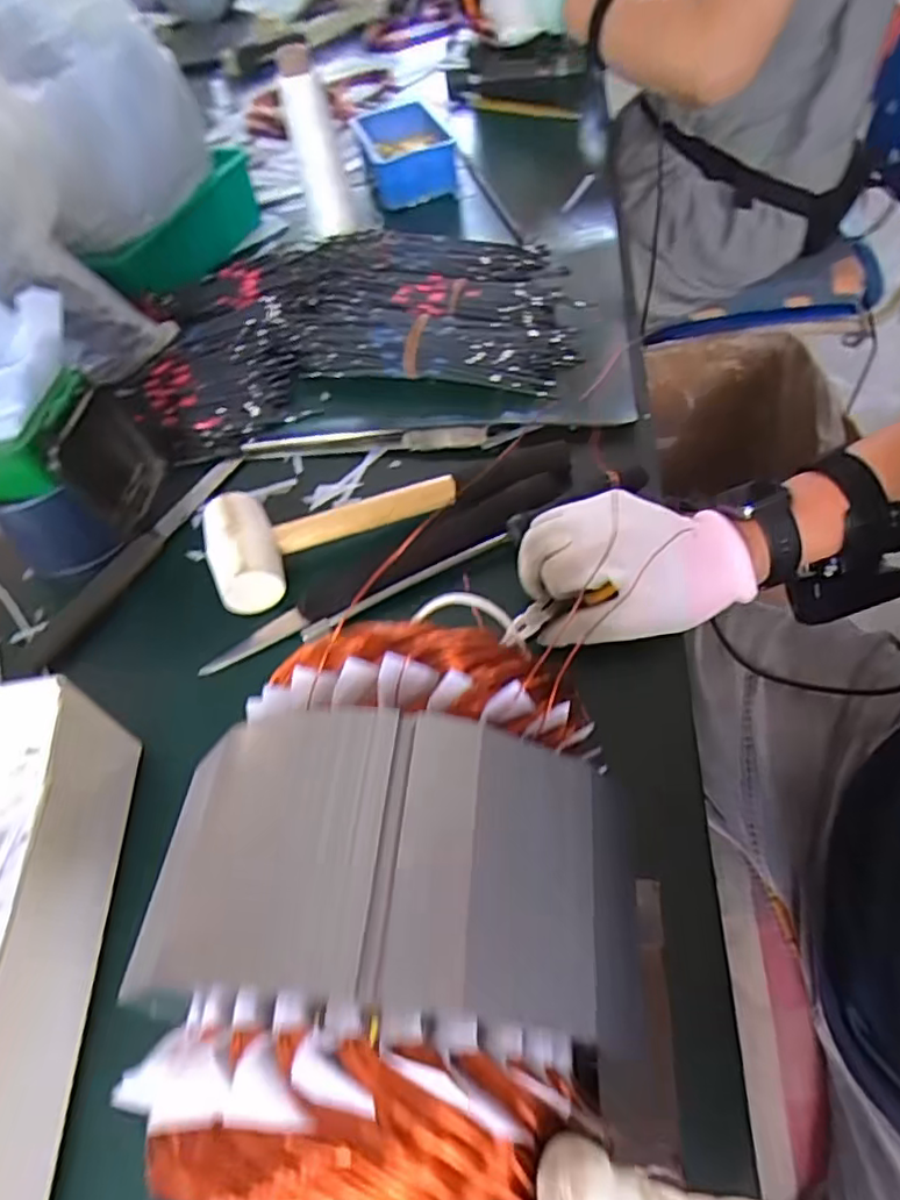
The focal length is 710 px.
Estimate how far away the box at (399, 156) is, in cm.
82.1
